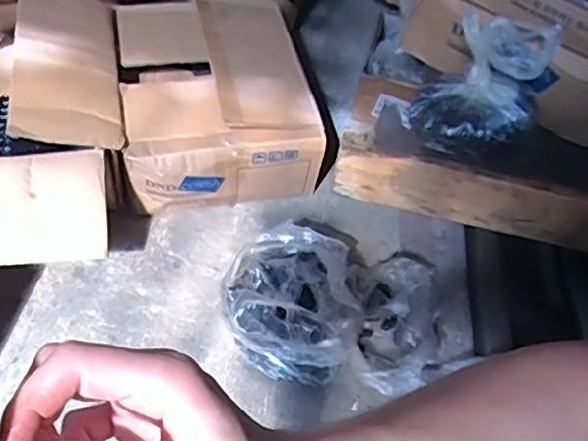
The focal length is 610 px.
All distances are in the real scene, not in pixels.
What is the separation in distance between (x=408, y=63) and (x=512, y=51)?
322 millimetres

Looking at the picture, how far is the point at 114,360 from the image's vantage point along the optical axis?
0.232 m

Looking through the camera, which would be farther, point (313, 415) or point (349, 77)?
point (349, 77)

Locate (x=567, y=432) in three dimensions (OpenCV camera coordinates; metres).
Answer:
(0.150, 0.116, 0.339)

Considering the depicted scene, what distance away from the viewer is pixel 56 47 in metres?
0.863

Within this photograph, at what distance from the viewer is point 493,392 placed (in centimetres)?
32.8

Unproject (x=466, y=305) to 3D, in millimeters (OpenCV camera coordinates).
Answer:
(239, 118, 859)

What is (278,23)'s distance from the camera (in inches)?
41.05

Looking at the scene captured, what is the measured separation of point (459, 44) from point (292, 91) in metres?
0.241

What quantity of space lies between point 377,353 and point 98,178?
421 millimetres

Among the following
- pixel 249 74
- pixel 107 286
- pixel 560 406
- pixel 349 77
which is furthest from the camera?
pixel 349 77

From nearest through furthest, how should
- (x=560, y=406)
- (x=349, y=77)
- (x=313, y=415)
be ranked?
(x=560, y=406) → (x=313, y=415) → (x=349, y=77)

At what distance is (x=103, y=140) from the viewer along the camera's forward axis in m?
0.790

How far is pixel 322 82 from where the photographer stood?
1.148 m

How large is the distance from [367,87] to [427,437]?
802mm

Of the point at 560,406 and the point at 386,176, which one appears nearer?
the point at 560,406

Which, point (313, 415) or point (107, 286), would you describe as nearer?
point (313, 415)

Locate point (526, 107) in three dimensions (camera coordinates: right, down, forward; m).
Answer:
(0.293, -0.142, 0.781)

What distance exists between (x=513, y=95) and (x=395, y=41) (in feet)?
1.069

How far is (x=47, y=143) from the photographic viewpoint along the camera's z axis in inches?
30.09

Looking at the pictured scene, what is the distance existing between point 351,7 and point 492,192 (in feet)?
2.244

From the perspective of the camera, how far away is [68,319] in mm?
768

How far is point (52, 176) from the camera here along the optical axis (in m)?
0.763
